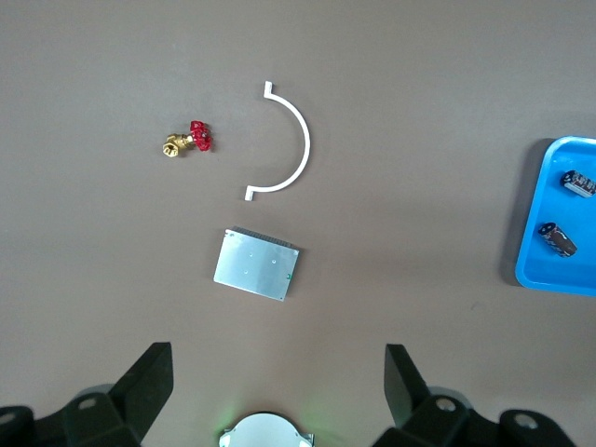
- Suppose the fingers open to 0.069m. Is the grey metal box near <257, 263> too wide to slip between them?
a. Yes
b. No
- a. Yes
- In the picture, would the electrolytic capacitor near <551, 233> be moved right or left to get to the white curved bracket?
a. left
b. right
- a. left
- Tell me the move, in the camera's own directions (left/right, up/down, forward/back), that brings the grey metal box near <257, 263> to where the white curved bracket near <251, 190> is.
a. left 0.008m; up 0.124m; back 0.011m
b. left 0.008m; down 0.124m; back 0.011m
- a. left 0.008m; up 0.124m; back 0.011m
